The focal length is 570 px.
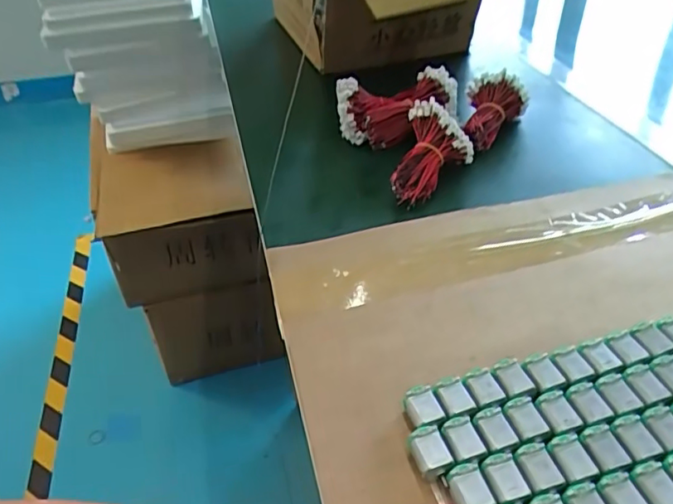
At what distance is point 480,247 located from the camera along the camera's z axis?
1.513 feet

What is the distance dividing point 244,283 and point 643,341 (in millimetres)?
869

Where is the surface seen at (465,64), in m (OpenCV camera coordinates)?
(0.186, -0.270, 0.823)

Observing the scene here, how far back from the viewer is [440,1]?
0.67 meters

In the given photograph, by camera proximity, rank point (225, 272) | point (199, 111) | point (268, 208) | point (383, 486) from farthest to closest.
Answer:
point (225, 272) > point (199, 111) > point (268, 208) > point (383, 486)

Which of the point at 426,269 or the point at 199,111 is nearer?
the point at 426,269

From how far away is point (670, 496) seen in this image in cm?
28.4

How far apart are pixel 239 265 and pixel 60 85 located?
1.26 metres

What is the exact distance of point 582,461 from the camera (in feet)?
0.99

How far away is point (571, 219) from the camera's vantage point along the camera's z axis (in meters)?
0.48

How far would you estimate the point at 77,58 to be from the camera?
0.89 metres

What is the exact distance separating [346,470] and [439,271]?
0.577ft

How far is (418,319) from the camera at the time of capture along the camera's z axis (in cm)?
40.5

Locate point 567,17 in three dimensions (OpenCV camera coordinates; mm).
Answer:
(565, -573, 1399)

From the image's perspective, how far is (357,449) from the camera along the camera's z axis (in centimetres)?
33.2

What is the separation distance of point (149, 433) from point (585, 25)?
4.788 feet

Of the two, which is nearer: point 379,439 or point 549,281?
point 379,439

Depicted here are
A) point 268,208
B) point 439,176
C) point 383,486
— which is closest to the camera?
point 383,486

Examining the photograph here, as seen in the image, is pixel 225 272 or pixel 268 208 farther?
pixel 225 272

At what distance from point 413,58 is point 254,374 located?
81.6cm

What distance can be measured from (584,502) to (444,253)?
0.22 m

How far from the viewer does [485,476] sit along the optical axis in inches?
11.73

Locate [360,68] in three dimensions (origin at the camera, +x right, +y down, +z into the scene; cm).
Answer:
(3.2, -24.3, 75.7)
